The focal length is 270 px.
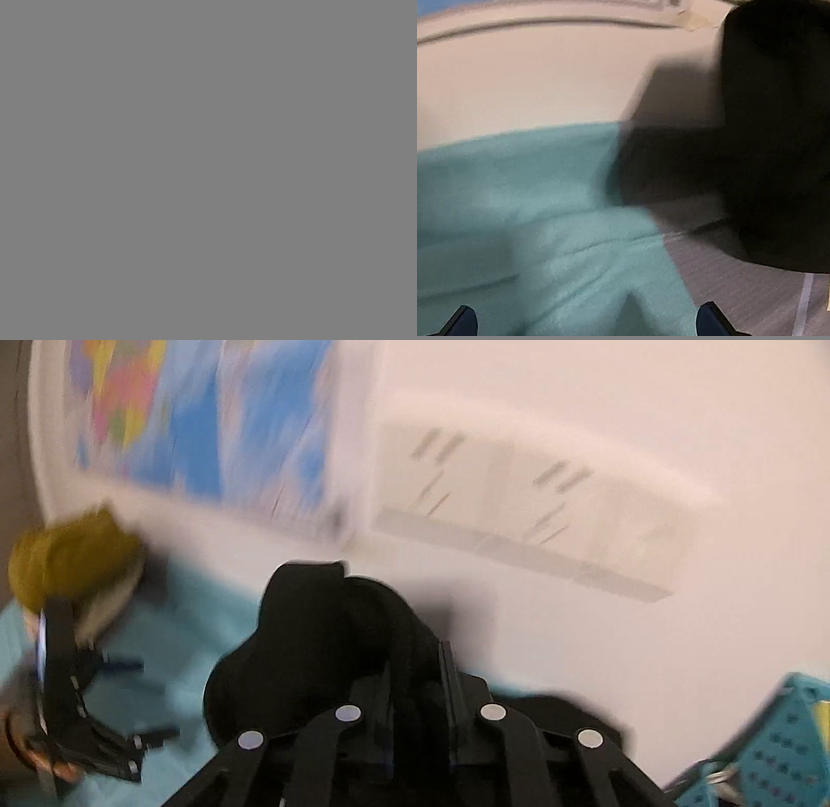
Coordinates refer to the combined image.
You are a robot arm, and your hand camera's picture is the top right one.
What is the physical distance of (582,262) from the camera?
0.152 meters

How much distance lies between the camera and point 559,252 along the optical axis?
0.155 m

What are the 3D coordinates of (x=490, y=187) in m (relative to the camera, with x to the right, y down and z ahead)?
(-0.105, 0.012, 0.198)

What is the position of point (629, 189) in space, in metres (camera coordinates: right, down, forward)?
(0.005, 0.019, 0.246)

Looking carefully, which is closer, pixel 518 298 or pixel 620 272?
pixel 518 298

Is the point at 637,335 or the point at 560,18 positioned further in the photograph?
the point at 560,18

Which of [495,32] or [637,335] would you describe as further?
[495,32]

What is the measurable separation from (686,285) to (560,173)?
0.441ft

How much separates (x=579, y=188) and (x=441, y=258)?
12.8 cm

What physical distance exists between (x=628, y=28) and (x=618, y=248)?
0.561ft

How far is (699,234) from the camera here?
0.617 feet

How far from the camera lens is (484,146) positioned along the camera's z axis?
19.4 cm

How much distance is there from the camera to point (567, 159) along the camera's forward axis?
224 mm

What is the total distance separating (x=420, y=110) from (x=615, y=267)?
18.5 centimetres

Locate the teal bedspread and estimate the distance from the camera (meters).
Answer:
(496, 235), 0.162 meters

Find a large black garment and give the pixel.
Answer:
(800, 134)

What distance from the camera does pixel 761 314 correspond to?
0.453 ft

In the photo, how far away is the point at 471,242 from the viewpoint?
153 mm

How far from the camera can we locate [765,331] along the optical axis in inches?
5.04
